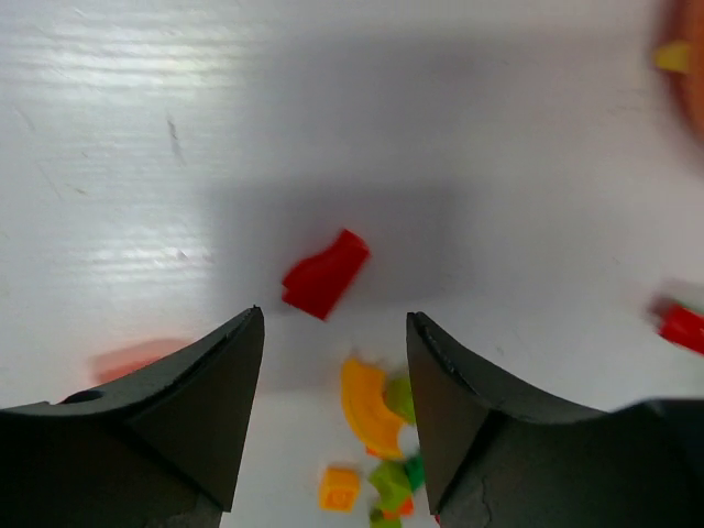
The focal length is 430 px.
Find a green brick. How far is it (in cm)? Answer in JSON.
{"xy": [389, 479], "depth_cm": 20.6}
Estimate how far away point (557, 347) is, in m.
0.20
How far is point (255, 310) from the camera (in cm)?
14.2
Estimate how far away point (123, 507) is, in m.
0.07
